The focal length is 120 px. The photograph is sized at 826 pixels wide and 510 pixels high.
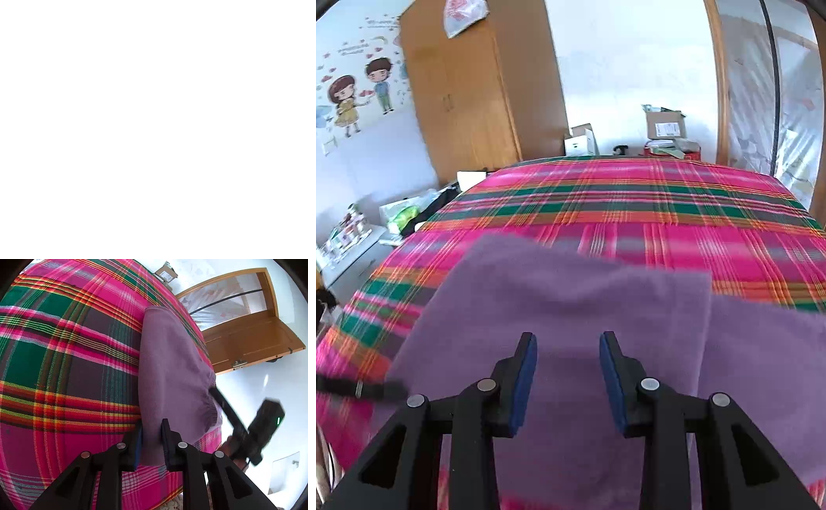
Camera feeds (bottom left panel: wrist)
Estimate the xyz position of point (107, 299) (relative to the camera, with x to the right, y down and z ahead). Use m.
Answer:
(-0.064, -0.127, 0.118)

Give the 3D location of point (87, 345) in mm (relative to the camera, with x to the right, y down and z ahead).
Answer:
(-62, -44, 92)

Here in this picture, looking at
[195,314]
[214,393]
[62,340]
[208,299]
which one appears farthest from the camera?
[195,314]

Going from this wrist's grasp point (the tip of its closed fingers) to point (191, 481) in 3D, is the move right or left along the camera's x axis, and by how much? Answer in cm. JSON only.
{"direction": "right", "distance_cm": 2.0}

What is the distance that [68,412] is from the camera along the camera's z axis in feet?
0.231

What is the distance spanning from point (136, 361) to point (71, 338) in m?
0.081

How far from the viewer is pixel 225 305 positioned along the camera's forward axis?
3.876 feet

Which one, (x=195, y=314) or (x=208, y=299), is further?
(x=195, y=314)

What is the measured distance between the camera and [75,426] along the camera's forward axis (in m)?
0.073

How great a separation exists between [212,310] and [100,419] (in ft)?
6.679

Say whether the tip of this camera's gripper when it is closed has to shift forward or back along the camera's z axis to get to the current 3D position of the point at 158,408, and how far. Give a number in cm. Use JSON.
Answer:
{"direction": "back", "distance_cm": 1.9}

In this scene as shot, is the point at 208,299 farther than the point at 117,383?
Yes

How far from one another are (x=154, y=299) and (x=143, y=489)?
1.227 ft

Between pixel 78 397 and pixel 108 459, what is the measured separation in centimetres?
5.2

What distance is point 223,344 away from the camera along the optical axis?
1263mm

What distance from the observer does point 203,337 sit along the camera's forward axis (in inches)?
63.99

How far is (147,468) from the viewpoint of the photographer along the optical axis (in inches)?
4.38

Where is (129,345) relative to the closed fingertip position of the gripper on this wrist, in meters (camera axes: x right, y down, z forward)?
(-0.030, -0.091, 0.004)

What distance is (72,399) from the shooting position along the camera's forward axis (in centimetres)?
7.6

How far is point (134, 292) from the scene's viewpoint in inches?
6.82

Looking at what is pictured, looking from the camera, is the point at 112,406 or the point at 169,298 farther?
the point at 169,298

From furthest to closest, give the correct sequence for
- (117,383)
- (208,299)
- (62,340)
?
(208,299) > (117,383) > (62,340)

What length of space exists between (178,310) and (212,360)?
107.6cm

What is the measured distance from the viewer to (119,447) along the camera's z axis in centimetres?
7.3

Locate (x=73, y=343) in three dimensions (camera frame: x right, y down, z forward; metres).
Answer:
(-0.071, -0.043, 0.081)

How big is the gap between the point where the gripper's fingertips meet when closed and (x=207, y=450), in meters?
0.235

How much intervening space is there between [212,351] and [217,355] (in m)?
0.136
